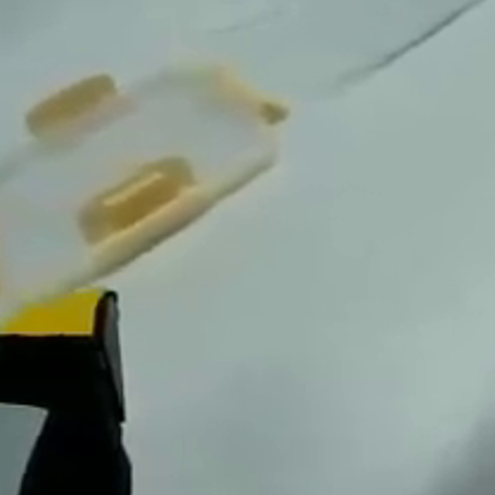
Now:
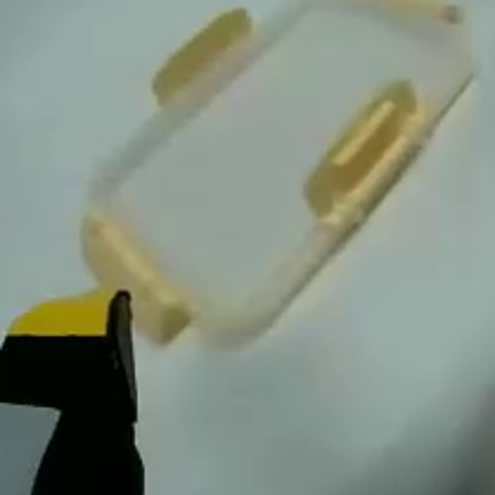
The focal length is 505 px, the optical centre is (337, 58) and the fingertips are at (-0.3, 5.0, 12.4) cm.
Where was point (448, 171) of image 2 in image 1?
[218, 236]
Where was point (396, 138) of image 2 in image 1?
[169, 201]
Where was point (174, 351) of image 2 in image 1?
out of view
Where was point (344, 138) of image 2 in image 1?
[116, 189]
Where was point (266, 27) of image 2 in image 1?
[132, 92]
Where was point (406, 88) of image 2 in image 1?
[181, 165]
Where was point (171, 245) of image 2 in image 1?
[7, 241]
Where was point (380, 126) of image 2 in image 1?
[146, 189]
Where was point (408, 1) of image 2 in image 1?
[240, 94]
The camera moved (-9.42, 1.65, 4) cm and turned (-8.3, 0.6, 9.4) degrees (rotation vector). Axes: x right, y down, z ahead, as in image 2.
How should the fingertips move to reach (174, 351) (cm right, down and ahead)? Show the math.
Same point in image 1: out of view, so can't triangulate
Depth ≈ 15.5 cm
Right of the camera ≈ -6.0 cm
Down from the camera ≈ 10.7 cm
Offset = (right, down, depth) - fingertips = (-6.0, 10.7, 15.5) - (-0.3, 5.0, 12.4) = (-5.7, 5.7, 3.1) cm
Would closing now pinch that exact spot? no
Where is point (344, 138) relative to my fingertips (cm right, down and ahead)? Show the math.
Same point in image 1: (116, 189)
Lens distortion: too large to triangulate
Depth ≈ 17.1 cm
Right of the camera = (x - centre x) × depth / focal length = (344 - 337) × 17.1 / 505 = 0.2 cm
Down from the camera = (y - centre y) × depth / focal length = (138 - 58) × 17.1 / 505 = 2.7 cm
Offset = (right, down, depth) - fingertips = (0.2, 2.7, 17.1) - (-0.3, 5.0, 12.4) = (0.5, -2.3, 4.7) cm
Would closing now pinch that exact spot? no
